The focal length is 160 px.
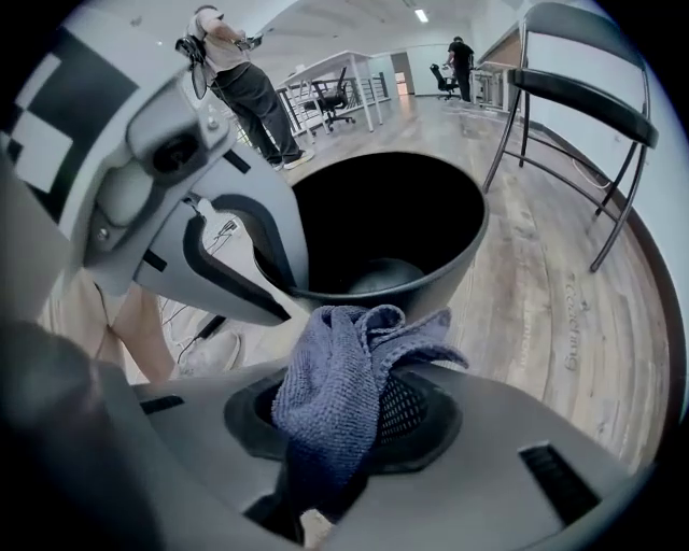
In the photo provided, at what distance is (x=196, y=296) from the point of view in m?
0.07

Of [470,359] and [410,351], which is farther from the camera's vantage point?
[470,359]

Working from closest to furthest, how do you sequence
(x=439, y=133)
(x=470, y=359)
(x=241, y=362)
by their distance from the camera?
(x=470, y=359)
(x=241, y=362)
(x=439, y=133)

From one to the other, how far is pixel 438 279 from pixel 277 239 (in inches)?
4.11

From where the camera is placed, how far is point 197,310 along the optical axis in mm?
525

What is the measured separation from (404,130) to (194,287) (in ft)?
5.72

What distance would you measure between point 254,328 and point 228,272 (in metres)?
0.38

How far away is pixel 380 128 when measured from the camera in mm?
1340

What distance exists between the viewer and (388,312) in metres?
0.09

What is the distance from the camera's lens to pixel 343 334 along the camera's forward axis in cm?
7.9

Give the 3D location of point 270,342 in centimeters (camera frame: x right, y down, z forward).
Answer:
(-17.6, 17.2, 36.1)

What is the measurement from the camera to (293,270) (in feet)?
0.35

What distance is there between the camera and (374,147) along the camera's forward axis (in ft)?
3.16

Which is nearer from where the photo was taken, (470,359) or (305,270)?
(305,270)

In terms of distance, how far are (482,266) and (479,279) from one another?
4.0 cm

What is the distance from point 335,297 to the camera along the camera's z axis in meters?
0.10

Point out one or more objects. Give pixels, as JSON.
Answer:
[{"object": "crumpled blue-grey cloth", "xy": [337, 393]}]

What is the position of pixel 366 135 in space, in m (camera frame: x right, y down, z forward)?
(0.227, -1.313, 1.271)
